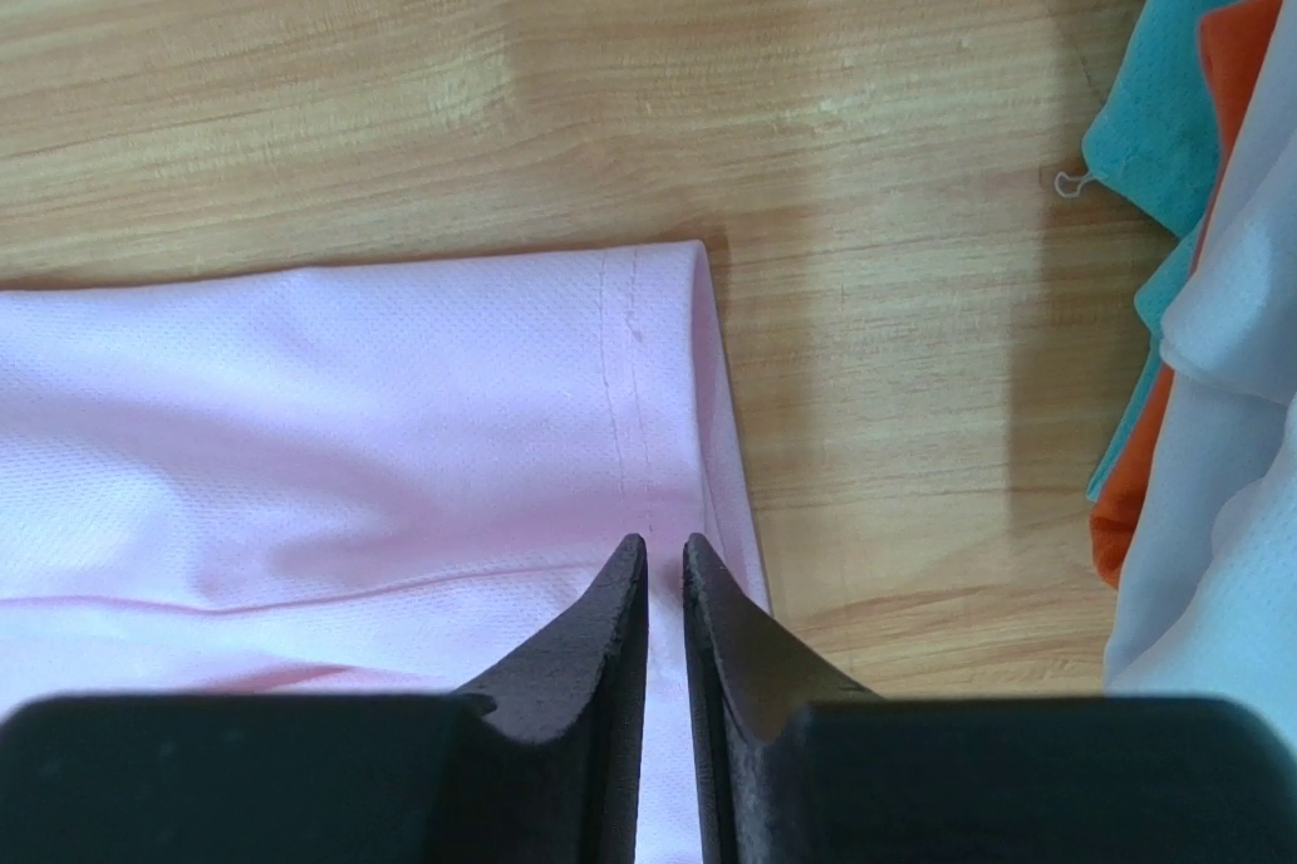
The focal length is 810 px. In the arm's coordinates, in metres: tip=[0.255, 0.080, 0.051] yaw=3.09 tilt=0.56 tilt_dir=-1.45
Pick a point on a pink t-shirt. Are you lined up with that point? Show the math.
Pink t-shirt: pixel (259, 416)
Spot straight below the gripper: (685, 486)
Offset right in the picture ≈ -0.098 m
Offset up in the picture ≈ 0.013 m
Picture right, in the arm's axes = (cos(yaw), sin(yaw)) = (cos(3.09), sin(3.09)) = (-0.999, 0.052)
Picture up, in the arm's axes = (-sin(yaw), cos(yaw)) = (-0.052, -0.999)
Move = offset right × picture right + offset up × picture up = -0.098 × (-0.999, 0.052) + 0.013 × (-0.052, -0.999) = (0.097, -0.018) m
New position = tip + move = (0.255, 0.080) + (0.097, -0.018) = (0.352, 0.062) m
Length of the move = √(0.097² + (-0.018)²) = 0.099 m
Lined up (within 0.02 m)? 0.099 ≥ 0.02, so no
